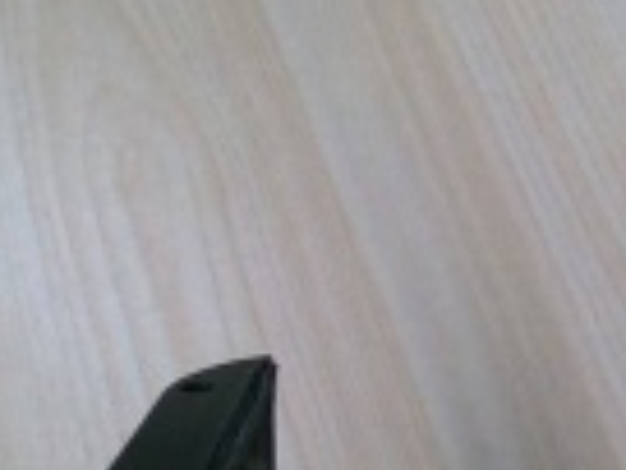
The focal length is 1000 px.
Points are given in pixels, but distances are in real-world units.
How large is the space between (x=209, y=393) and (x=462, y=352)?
0.089 m

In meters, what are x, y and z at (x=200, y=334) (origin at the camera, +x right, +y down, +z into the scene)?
(-0.021, 0.019, 0.188)

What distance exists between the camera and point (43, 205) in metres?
0.204

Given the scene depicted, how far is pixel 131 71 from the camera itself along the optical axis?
211 mm

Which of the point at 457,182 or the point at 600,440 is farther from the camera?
the point at 457,182

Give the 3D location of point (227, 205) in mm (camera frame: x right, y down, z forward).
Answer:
(-16, -5, 196)

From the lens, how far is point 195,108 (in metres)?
0.205

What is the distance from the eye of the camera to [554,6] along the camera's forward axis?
0.648 ft

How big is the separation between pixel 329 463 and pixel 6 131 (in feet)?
0.313

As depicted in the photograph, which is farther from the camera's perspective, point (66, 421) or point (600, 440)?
point (66, 421)

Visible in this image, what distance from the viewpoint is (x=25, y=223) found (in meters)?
0.203

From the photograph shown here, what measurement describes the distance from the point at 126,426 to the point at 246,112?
0.213ft

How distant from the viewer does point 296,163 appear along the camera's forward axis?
0.197 m

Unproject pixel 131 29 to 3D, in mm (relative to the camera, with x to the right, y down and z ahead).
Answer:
(-36, -41, 214)

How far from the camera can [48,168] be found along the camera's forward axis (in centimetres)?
20.7

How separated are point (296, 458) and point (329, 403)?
0.038ft

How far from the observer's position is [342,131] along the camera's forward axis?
19.7cm

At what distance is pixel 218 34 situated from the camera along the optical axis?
21.0cm

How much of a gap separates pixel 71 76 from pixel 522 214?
9.6 centimetres

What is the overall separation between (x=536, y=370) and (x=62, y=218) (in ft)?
0.316
